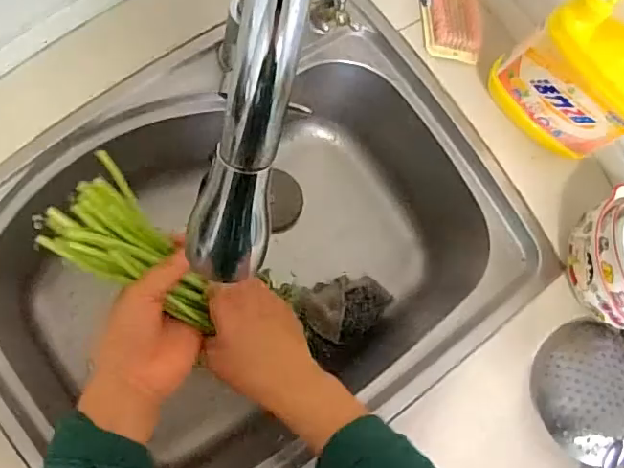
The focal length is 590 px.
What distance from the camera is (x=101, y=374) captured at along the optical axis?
0.363 metres

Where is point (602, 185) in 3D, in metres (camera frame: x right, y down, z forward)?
(0.352, -0.075, 0.654)

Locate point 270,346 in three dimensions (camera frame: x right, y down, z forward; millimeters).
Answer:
(-28, 77, 398)

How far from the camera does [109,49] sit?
0.544 meters

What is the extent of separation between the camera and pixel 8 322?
0.594 meters

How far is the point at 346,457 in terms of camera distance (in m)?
0.345

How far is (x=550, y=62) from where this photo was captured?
1.763ft

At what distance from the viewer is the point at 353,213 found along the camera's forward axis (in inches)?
30.11

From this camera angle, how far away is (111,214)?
1.325 ft

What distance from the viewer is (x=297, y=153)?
75.2cm

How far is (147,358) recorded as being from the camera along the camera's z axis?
1.245 feet
